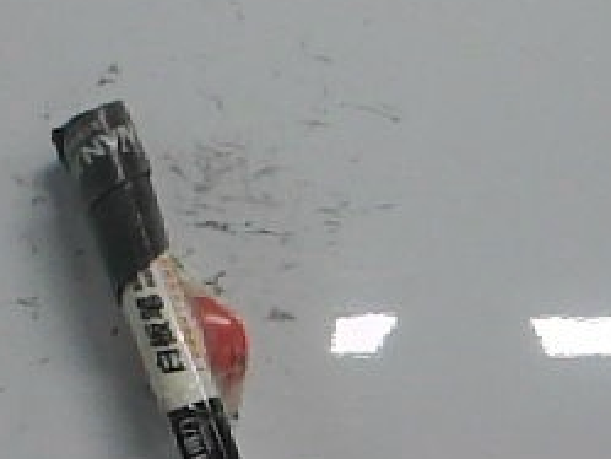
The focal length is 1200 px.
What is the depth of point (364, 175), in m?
0.34
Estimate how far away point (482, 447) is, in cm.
33.1
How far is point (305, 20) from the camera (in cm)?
34.2
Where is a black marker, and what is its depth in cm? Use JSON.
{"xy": [96, 143], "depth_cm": 30.7}
